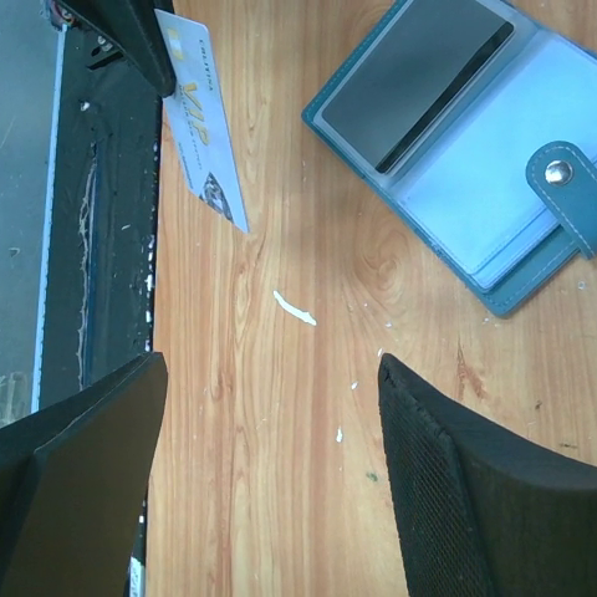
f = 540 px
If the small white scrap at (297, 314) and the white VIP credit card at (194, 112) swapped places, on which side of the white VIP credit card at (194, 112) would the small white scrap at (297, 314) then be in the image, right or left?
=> left
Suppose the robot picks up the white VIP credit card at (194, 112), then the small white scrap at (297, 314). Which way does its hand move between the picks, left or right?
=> right
